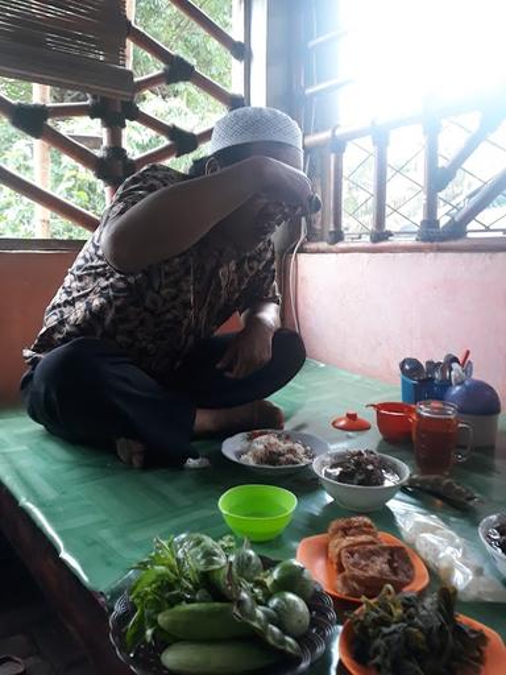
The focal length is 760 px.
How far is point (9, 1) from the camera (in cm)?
204.6
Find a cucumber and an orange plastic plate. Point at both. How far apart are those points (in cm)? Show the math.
Cucumber: at (203, 621), depth ≈ 89.6 cm
Orange plastic plate: at (330, 574), depth ≈ 110.6 cm
Difference in the image plane ≈ 17.0 cm
Depth difference = 110.6 - 89.6 = 21.0 cm
Distance = √(difference in the image plane² + depth difference²) = √(17.0² + 21.0²) = 27.0 cm
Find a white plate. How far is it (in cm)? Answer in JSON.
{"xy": [244, 443], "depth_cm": 158.0}
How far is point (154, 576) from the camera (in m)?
0.938
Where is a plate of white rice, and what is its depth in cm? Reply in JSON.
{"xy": [274, 450], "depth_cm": 147.7}
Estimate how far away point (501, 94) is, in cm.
198.0
